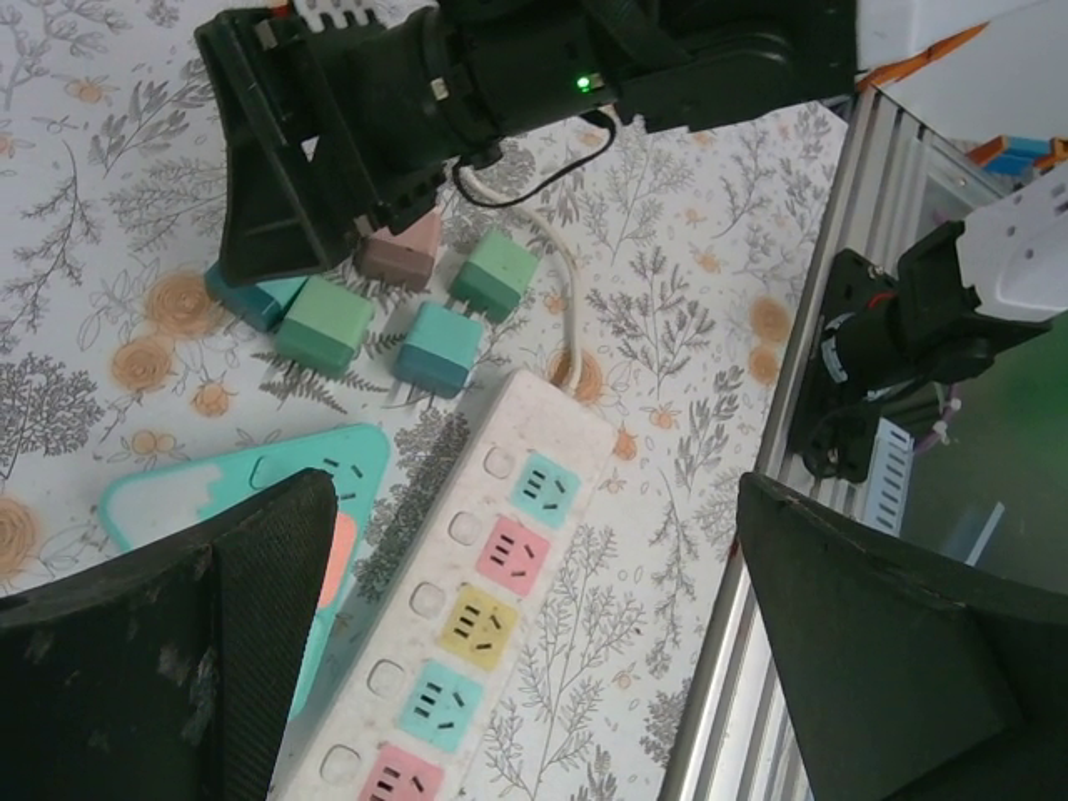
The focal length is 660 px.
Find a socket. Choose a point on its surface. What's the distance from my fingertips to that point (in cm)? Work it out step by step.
Where the fingertips would meet: at (533, 484), depth ≈ 14.9 cm
Socket: at (443, 701), depth ≈ 32.6 cm
Forward = object depth - fingertip depth = 32.6 - 14.9 = 17.7 cm
Right of the fingertips ≈ -4.4 cm
Down from the fingertips ≈ 13.2 cm
Straight-line distance = √(forward² + right² + down²) = √(17.7² + (-4.4)² + 13.2²) = 22.5 cm
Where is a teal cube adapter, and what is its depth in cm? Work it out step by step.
Position in the image: (439, 351)
Opposite edges: (423, 388), (456, 313)
Size in the image = √((456 - 423)² + (388 - 313)²) = 82 px
Real size ≈ 4.9 cm
Depth = focal length · real size / size in the image = 660 · 4.9 / 82 = 39.4 cm
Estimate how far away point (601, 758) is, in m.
0.376
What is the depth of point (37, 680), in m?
0.062
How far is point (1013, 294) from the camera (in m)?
0.362
